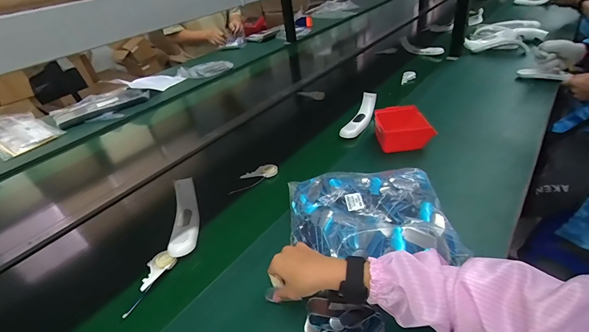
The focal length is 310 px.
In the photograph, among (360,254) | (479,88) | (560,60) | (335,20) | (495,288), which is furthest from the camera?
(335,20)

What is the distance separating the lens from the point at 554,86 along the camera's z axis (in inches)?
35.02

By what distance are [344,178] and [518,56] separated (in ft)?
3.13

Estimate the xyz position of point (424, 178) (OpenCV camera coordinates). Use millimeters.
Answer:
(271, 26, 623)

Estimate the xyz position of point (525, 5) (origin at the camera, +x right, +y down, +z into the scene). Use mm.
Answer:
(1151, -800, 1476)

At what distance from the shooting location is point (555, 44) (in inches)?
32.86

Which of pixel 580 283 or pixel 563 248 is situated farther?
pixel 563 248

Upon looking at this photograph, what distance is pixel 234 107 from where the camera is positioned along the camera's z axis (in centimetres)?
225.3

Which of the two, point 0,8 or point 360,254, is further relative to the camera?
point 360,254

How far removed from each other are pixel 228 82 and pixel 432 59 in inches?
52.65

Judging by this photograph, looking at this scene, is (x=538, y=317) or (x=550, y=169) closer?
(x=538, y=317)

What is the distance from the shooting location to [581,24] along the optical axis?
3.725ft

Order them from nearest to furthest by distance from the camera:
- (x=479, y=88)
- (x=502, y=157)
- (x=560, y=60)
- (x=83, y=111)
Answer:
(x=502, y=157) → (x=560, y=60) → (x=479, y=88) → (x=83, y=111)

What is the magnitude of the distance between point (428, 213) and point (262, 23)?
7.685ft

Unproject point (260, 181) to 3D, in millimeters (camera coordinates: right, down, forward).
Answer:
(-81, 37, 746)

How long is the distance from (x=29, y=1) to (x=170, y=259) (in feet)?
1.44

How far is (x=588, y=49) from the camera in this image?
865 millimetres

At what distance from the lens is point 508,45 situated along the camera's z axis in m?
1.10

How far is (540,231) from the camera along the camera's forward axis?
3.479ft

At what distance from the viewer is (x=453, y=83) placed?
1.05 m

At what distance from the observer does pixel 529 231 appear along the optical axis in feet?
3.67

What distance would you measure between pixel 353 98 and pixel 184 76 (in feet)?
2.90

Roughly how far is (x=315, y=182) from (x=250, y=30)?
208.4cm
